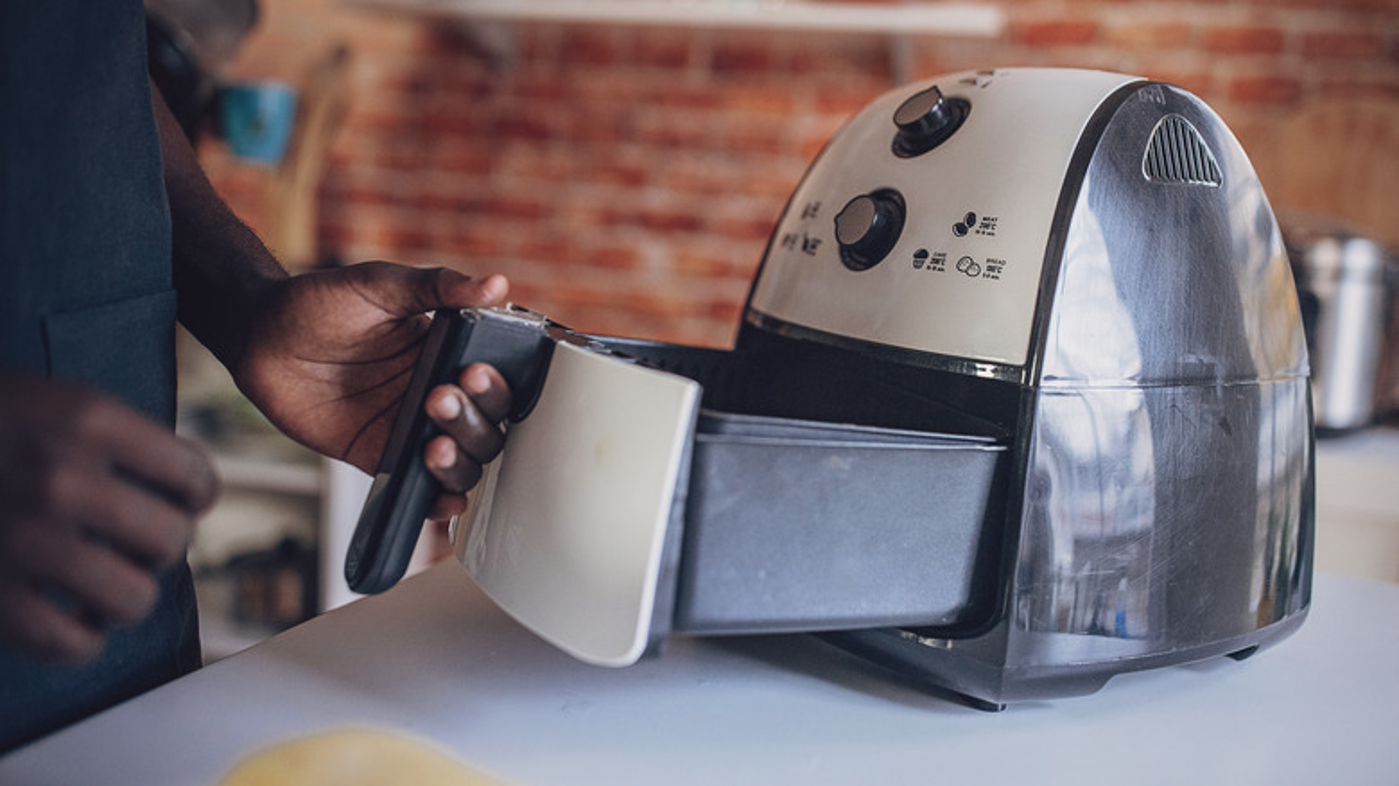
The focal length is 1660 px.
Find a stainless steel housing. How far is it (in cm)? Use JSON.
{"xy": [1132, 420], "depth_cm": 80.7}
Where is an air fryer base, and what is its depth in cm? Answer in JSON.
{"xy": [1030, 679], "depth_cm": 80.3}
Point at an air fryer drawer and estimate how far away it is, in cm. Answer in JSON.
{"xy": [836, 526], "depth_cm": 75.9}
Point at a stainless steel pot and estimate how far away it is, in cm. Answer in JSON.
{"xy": [1346, 320], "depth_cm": 162.0}
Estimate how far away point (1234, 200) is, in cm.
86.1
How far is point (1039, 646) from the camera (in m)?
0.798
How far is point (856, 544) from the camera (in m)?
0.765
